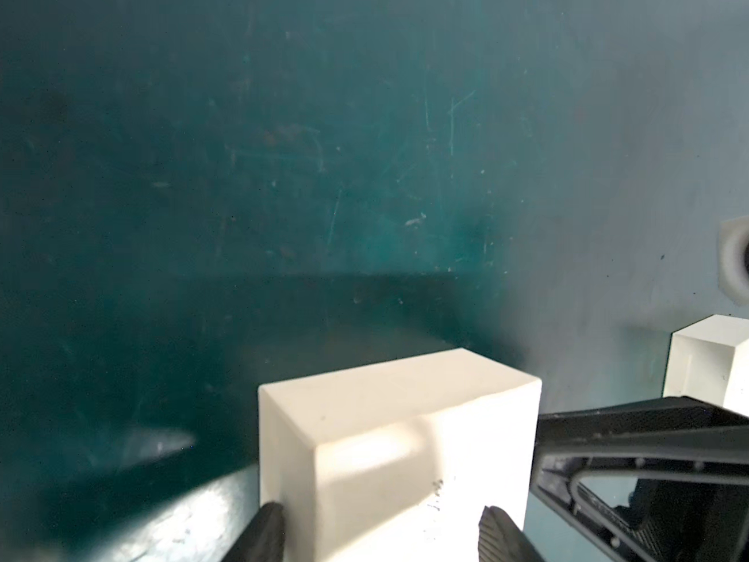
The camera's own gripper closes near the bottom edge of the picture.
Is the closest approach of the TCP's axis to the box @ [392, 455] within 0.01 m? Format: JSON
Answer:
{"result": false}
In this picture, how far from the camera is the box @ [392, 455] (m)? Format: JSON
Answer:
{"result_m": 0.086}
